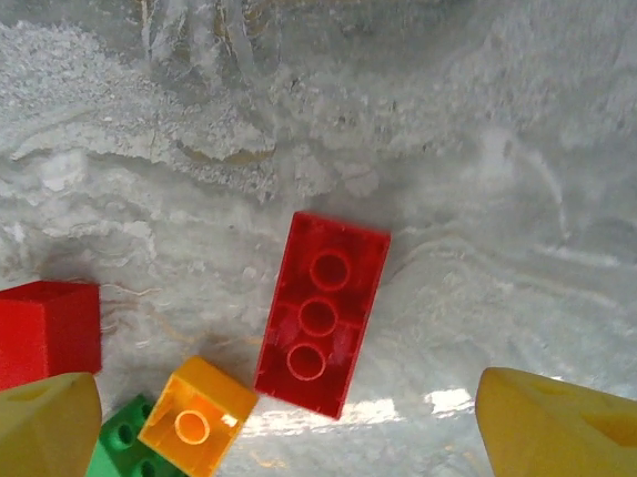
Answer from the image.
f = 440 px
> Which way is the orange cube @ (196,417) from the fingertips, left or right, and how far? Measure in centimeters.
3 cm to the left
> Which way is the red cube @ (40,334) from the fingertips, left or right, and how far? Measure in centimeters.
9 cm to the left
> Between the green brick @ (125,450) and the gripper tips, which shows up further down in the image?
The green brick @ (125,450)
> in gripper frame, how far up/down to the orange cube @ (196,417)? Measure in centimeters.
6 cm down
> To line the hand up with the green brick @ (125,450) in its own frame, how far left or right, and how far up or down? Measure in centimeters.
6 cm to the left, 7 cm down
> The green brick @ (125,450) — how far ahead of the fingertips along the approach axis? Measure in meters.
0.04 m
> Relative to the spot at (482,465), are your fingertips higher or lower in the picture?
Higher
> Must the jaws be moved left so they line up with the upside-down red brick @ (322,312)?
No
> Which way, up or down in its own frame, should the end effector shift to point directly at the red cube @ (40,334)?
Down
